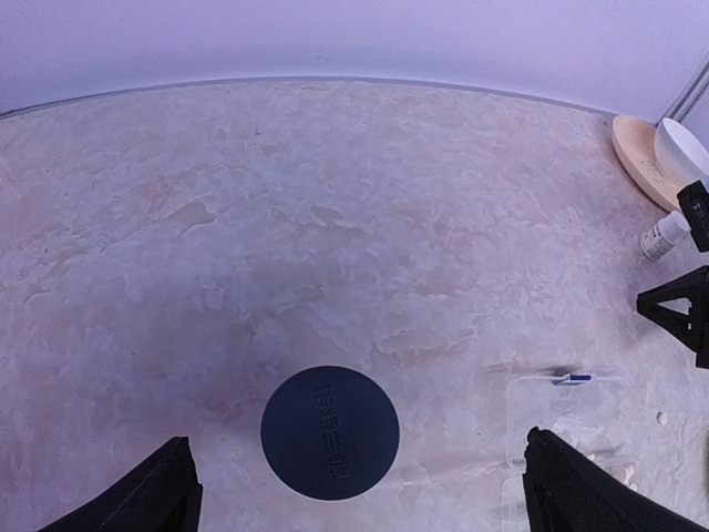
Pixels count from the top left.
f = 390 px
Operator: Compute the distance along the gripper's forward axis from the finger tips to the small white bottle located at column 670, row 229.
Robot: About 248 millimeters, forward only.
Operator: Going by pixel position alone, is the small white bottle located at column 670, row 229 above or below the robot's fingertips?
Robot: The small white bottle located at column 670, row 229 appears above the robot's fingertips in the picture.
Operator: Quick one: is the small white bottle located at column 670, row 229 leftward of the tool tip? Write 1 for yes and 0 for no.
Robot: 0
